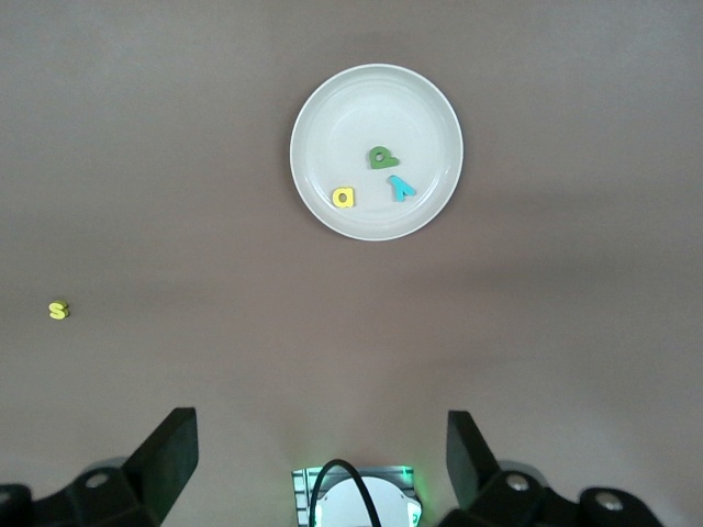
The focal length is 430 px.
From where the picture was taken, the spot at pixel (x=393, y=212) is about 20.8in away.
For the spot at pixel (x=584, y=67) versus the spot at pixel (x=605, y=296), the deeper object is the spot at pixel (x=605, y=296).
A straight line from the spot at pixel (x=605, y=296) to the spot at pixel (x=533, y=259) would be 4.8in long.
In this image, the depth of the spot at pixel (x=610, y=344) is roughly 23.8in.
